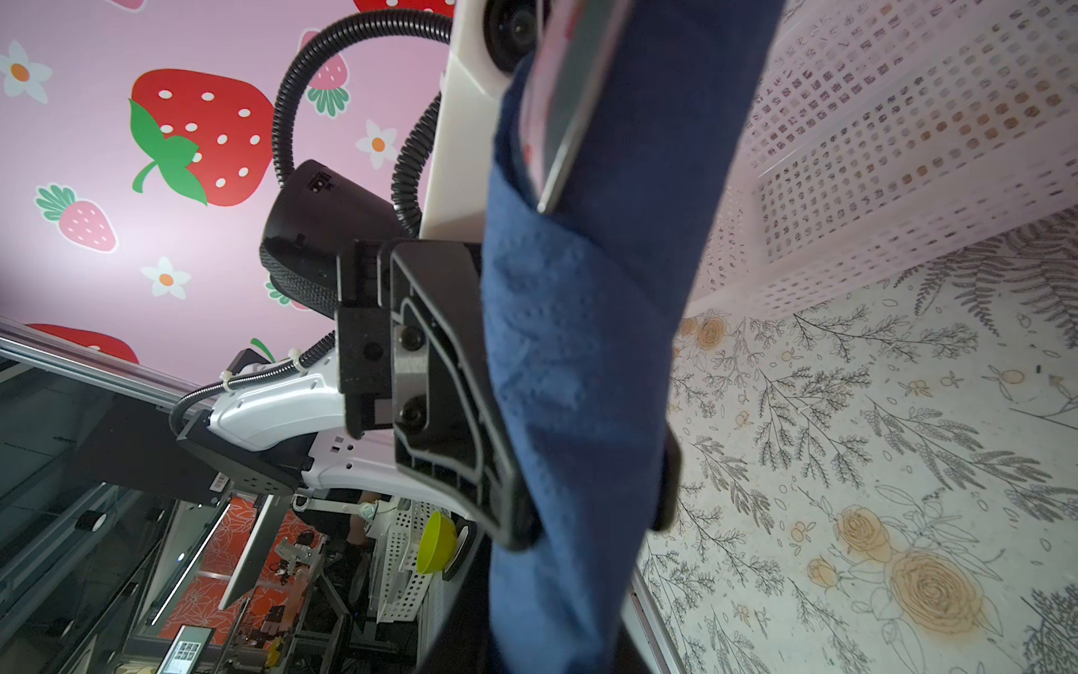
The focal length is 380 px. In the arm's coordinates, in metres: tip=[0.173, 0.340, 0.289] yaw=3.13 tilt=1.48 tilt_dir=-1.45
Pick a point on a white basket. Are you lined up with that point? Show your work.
White basket: pixel (907, 148)
Going straight down, the gripper lands: below the image
Offset right in the image ≈ 0.204 m
Offset up in the image ≈ 0.299 m
Image right, in the arm's axes = (cos(yaw), sin(yaw)) = (cos(3.13), sin(3.13)) = (-1.000, 0.012)
Image up, in the arm's axes = (-sin(yaw), cos(yaw)) = (-0.012, -1.000)
Move = offset right × image right + offset up × image up = 0.204 × (-1.000, 0.012) + 0.299 × (-0.012, -1.000) = (-0.208, -0.297) m
Target = tip + move = (0.173, 0.340) + (-0.208, -0.297) = (-0.035, 0.043) m
Length of the move = √((-0.208)² + (-0.297)²) = 0.363 m
Lined up (within 0.02 m)? 0.363 ≥ 0.02, so no
